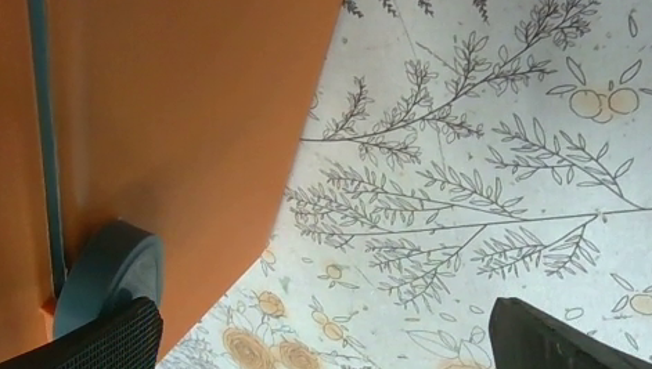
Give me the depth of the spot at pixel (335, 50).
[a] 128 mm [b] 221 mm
b
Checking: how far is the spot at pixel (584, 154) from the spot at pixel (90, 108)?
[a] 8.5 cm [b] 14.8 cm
b
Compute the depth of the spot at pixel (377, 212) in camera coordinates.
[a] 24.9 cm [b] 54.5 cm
a
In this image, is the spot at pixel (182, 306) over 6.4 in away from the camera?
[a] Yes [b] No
a
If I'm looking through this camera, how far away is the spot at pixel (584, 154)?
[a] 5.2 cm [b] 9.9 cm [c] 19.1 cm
c
